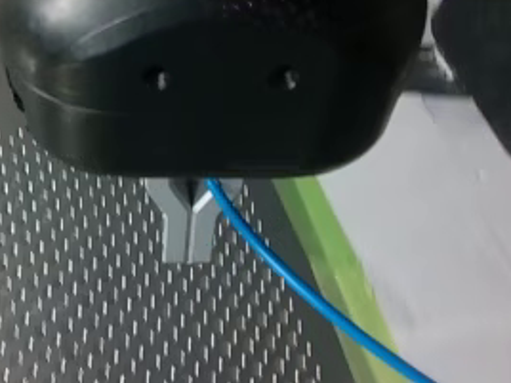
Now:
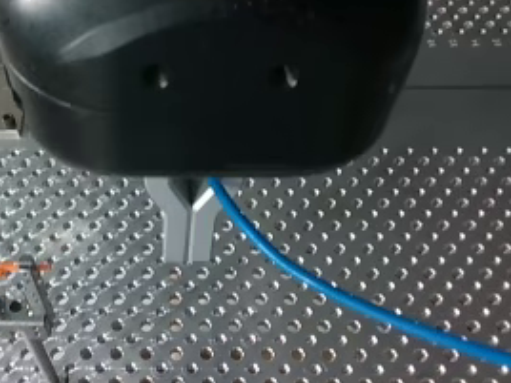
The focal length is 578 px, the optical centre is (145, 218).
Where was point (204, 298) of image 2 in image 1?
out of view
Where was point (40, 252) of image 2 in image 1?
out of view
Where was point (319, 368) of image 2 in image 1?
out of view
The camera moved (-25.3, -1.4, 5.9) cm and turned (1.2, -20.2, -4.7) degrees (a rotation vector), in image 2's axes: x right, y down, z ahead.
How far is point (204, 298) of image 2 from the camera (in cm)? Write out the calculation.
In image 1: out of view, so can't triangulate
Estimated depth ≈ 41.0 cm
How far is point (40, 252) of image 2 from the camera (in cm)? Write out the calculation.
In image 1: out of view, so can't triangulate
Estimated depth ≈ 42.8 cm
